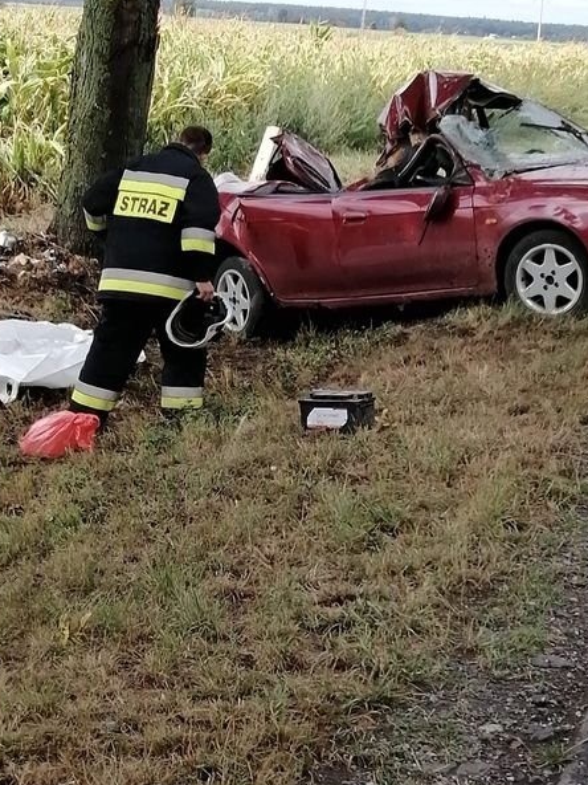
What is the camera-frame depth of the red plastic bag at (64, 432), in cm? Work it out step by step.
Edge pixels: (18, 444), (100, 424)
Physical size across the line of sight ≈ 40.6 cm
Apparent size = √((100 - 18)² + (444 - 424)²) = 84 px
Focal length ≈ 1250 px
Depth = focal length · physical size / apparent size = 1250 · 40.6 / 84 = 604.2 cm
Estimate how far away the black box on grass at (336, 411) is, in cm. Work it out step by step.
Edge pixels: (299, 409), (375, 412)
Physical size across the line of sight ≈ 37.0 cm
Apparent size = √((375 - 299)² + (412 - 409)²) = 76 px
Depth = focal length · physical size / apparent size = 1250 · 37.0 / 76 = 608.6 cm
